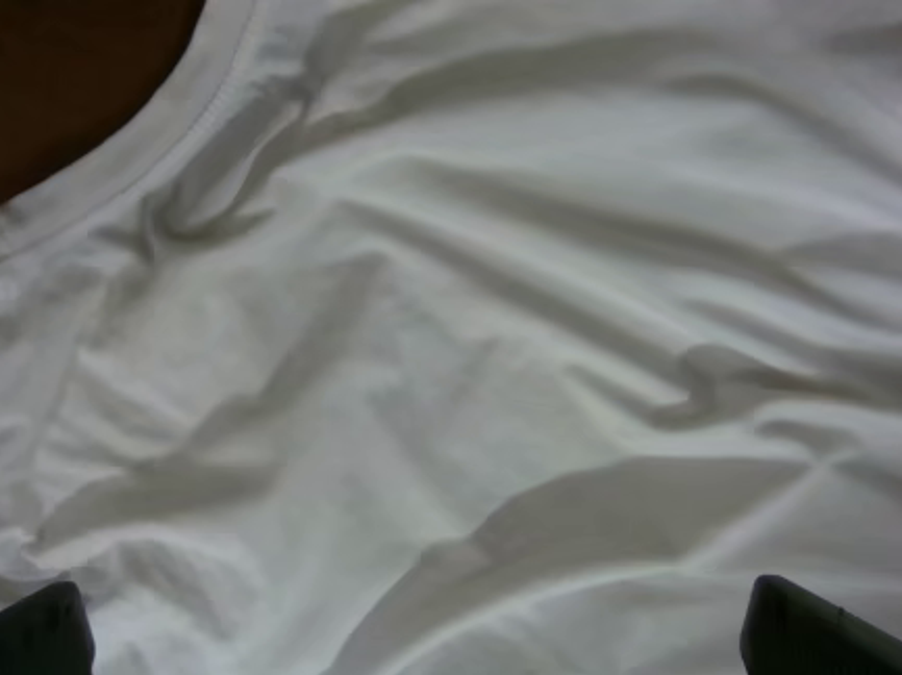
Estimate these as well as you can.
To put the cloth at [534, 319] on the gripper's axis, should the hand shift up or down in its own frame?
It's down in the gripper's frame.
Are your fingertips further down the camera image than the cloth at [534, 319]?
Yes.
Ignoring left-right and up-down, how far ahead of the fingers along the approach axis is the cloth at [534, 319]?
The cloth at [534, 319]: 184mm.
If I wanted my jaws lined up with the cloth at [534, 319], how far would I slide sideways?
It's 45mm right.
